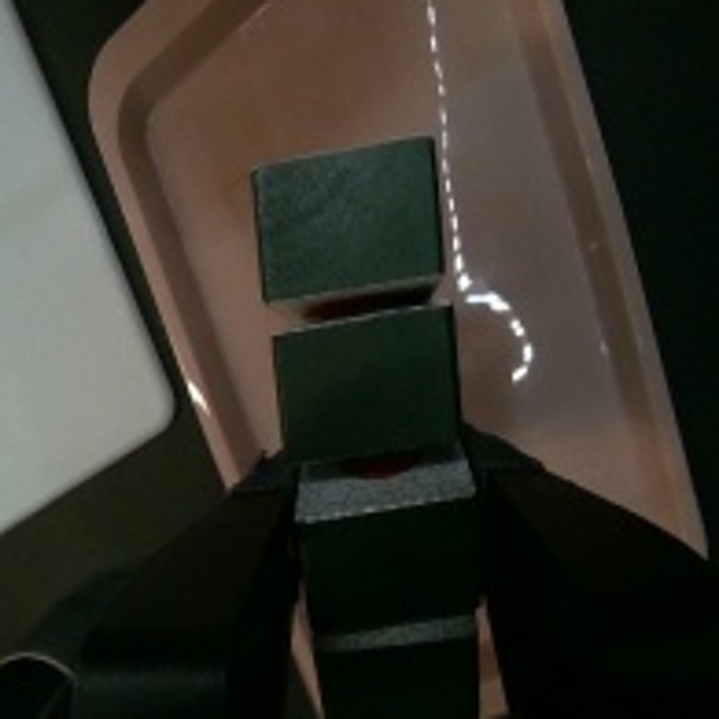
### Determine whether the pink tray at (558, 182) is located at a distance greater than 40 cm from the camera. Yes or no?
no

### Estimate depth: the point at (237, 470). Answer in centimetres. Number only.
21.4

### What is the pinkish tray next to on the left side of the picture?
The pinkish tray is next to a white object with a rounded corner.

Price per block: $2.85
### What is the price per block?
The price per block is $2.85.

### Relative to the camera, is the point at (599, 403) nearer than the point at (440, 709)? Yes or no?
no

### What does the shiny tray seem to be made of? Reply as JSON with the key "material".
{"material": "plastic"}

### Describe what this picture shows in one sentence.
A dim close-up shows dark green blocks in a row between two black gripper fingers, with a shiny pinkish tray behind them and a white object to the left.

